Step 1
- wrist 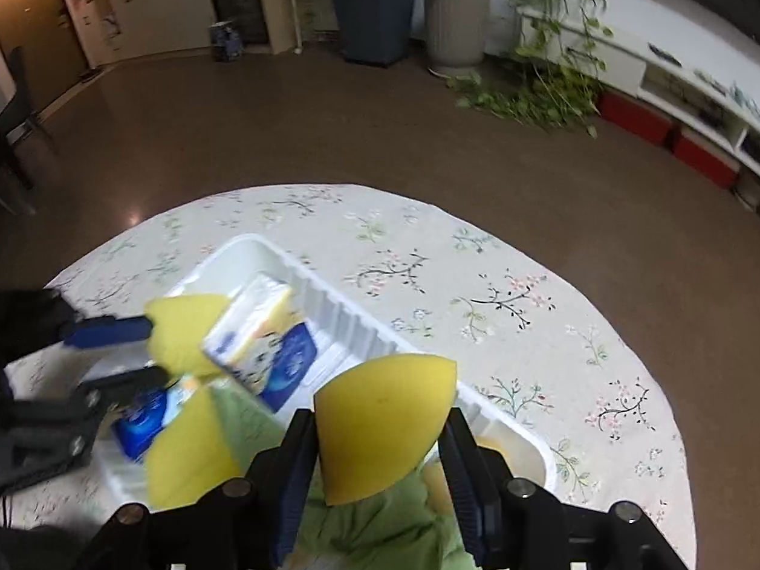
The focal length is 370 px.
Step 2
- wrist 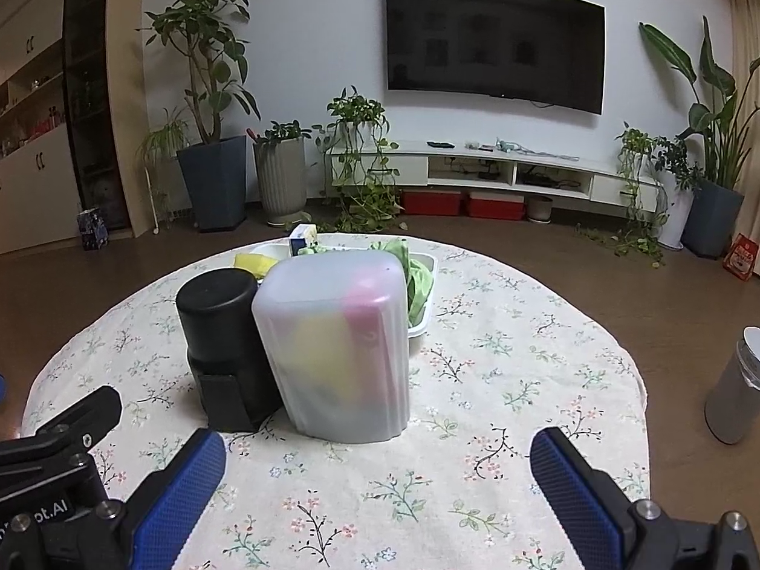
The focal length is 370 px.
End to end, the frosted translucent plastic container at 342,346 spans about 5.8 inches.
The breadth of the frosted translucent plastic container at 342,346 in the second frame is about 3.8 inches.
